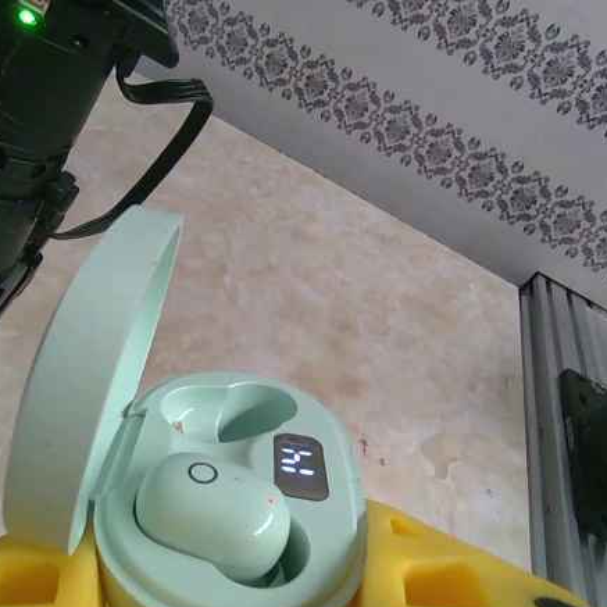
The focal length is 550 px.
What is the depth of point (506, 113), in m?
0.63
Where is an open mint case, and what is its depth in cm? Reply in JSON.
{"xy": [325, 564], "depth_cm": 7.1}
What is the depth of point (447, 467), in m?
0.39
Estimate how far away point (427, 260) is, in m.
0.62
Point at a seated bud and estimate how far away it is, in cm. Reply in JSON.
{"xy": [211, 517], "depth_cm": 7.0}
